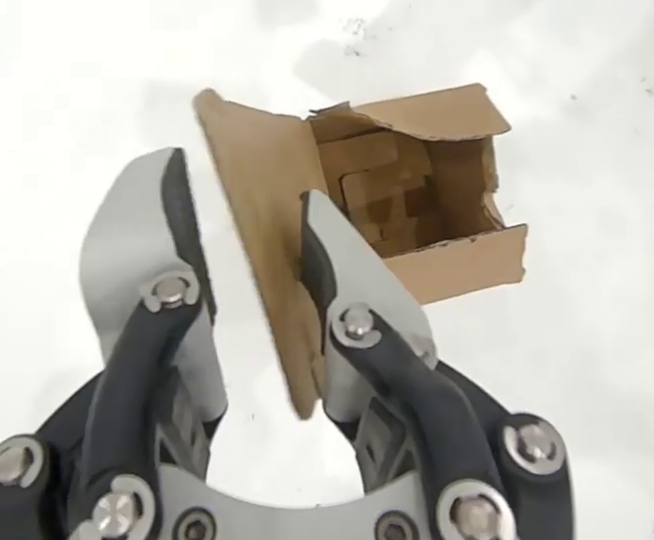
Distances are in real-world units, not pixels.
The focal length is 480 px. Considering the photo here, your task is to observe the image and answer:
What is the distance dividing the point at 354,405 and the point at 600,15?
1.054 feet

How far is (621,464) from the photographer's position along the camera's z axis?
32.1 centimetres

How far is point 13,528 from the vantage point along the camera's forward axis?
65 mm

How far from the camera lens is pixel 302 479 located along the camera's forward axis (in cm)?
28.6

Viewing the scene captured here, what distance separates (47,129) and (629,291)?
1.180 feet

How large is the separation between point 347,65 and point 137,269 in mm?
215

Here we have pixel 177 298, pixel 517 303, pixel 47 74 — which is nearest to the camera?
pixel 177 298

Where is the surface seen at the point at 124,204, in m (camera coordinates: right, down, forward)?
(-0.044, -0.014, 0.100)

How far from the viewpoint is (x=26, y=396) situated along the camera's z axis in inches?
9.97

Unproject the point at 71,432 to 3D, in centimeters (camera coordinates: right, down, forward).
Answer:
(-4.1, 2.6, 7.7)

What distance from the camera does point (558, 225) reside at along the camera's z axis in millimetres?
298

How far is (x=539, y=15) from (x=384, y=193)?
186 millimetres

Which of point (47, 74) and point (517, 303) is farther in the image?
point (517, 303)

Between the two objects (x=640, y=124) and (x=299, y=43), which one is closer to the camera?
(x=299, y=43)

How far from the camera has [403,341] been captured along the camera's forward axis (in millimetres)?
89

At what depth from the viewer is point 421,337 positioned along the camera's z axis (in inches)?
3.59

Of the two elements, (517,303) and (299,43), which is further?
(517,303)

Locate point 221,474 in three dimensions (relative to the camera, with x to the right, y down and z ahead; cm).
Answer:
(-5.9, 11.3, 27.8)

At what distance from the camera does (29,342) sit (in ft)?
0.822

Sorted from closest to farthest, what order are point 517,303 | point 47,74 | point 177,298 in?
point 177,298, point 47,74, point 517,303

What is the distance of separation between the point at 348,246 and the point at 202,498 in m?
0.058

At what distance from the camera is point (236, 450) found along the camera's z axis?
0.278 metres

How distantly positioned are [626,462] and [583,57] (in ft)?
0.837
